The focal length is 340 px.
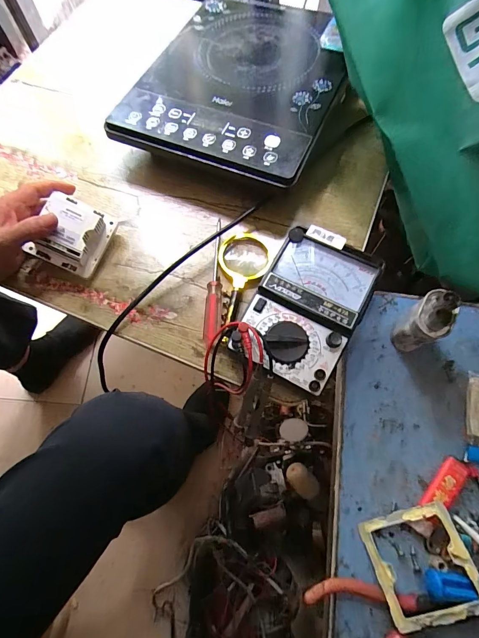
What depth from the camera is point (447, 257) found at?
0.457 meters

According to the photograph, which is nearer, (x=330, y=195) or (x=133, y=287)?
(x=133, y=287)

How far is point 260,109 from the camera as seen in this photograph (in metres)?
0.448

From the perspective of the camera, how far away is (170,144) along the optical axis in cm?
42.7

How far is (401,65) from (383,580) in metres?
0.547

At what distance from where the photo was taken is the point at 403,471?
1.181ft

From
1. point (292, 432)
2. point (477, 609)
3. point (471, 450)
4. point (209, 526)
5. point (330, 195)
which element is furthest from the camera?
point (209, 526)

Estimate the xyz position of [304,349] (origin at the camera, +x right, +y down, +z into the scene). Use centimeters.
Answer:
(6.7, 3.1, 35.4)

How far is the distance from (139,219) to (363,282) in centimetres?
30.6

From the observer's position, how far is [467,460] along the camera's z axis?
0.361 meters

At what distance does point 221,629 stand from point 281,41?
3.279 feet

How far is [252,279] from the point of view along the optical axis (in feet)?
1.372

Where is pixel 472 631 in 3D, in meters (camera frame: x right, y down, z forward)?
(0.211, 0.283, 0.324)

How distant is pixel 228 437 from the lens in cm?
78.9

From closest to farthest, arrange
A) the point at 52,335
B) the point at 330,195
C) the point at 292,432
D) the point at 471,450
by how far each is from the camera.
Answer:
the point at 471,450
the point at 330,195
the point at 292,432
the point at 52,335

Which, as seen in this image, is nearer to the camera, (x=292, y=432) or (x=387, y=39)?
(x=387, y=39)

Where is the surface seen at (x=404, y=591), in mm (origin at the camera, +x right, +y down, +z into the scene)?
(151, 250, 324)

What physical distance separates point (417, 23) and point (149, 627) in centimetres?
110.2

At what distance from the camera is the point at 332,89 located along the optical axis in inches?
18.10

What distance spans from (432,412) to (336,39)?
0.543 m

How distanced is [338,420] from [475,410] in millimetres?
143

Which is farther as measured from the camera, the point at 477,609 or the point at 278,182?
the point at 278,182

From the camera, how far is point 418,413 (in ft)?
1.251
